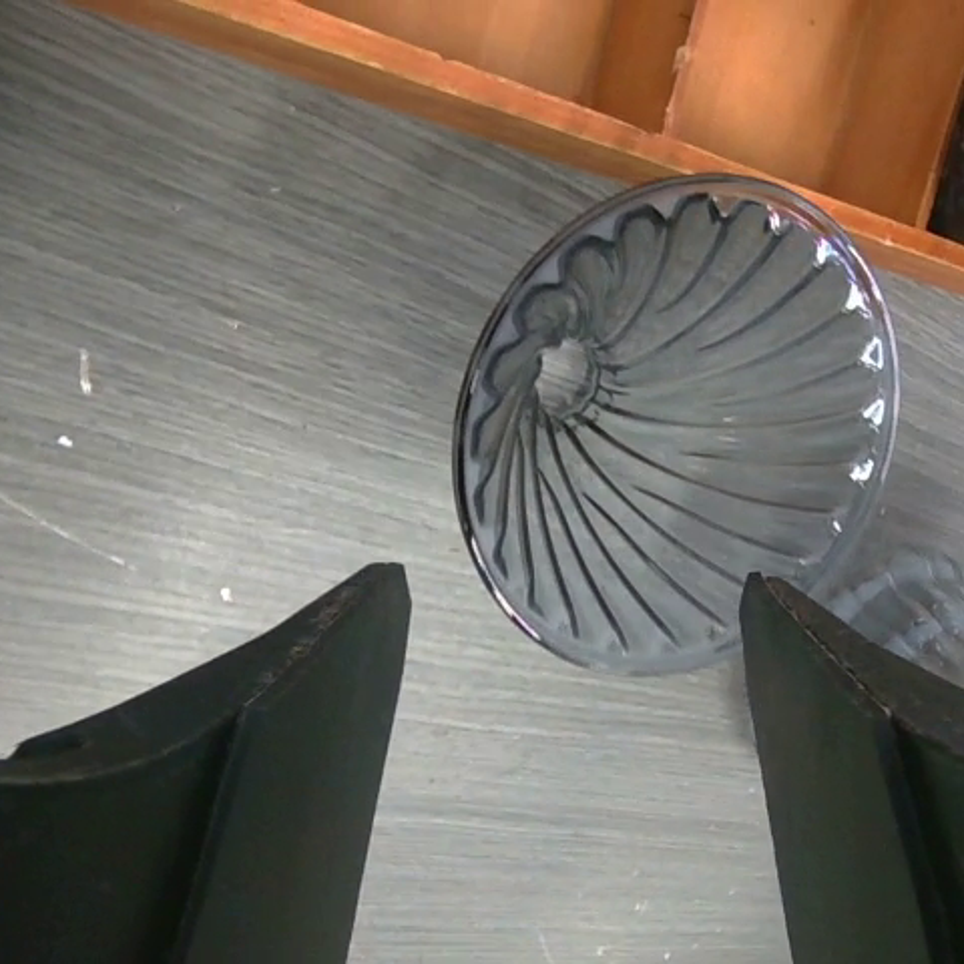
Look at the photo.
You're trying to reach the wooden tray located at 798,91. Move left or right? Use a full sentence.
Relative to the end effector, the wooden tray located at 798,91 falls on the right.

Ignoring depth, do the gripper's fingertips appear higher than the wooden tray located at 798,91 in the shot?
No.

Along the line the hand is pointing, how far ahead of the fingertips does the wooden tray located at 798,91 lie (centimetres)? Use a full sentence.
Ignoring sideways offset, the wooden tray located at 798,91 is ahead of the fingertips along the gripper's pointing direction by 17.7 cm.

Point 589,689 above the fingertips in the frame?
No.

